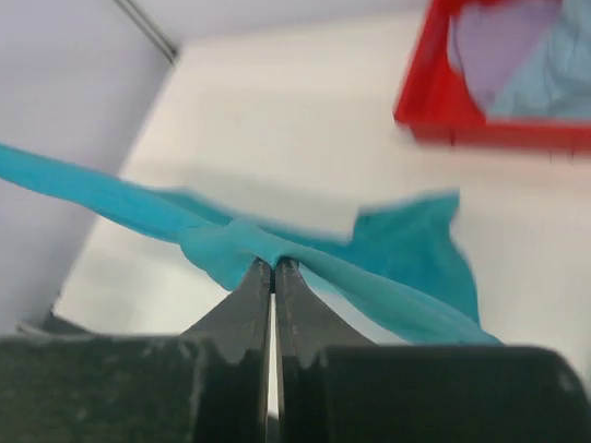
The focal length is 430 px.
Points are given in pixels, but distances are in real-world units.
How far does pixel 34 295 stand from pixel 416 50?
2.926ft

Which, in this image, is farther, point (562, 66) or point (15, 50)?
point (15, 50)

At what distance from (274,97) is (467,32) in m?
0.360

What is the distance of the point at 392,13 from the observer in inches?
31.03

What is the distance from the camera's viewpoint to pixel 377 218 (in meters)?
0.617

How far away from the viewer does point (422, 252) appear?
566 mm

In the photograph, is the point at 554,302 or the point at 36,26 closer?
the point at 554,302

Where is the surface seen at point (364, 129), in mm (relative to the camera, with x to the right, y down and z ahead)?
(117, -156, 718)

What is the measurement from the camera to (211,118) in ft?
2.924

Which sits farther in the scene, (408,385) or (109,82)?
(109,82)

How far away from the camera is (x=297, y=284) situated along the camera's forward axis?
0.112 meters

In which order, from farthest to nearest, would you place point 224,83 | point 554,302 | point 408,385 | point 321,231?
point 224,83, point 321,231, point 554,302, point 408,385

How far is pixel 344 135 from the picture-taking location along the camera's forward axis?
0.728 meters

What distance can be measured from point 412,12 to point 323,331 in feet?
2.723

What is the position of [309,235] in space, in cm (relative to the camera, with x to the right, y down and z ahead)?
(2.2, 2.1, 66.0)

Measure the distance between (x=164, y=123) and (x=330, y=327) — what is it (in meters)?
0.953

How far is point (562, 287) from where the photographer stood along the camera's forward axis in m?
0.509

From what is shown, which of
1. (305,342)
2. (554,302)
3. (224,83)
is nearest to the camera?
(305,342)

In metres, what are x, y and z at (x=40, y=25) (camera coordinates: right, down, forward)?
(-0.508, -0.392, 0.806)

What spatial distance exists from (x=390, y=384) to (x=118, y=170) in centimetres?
110.0

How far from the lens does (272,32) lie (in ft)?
3.055

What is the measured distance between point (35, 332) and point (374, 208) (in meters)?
0.722

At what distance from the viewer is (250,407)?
50mm
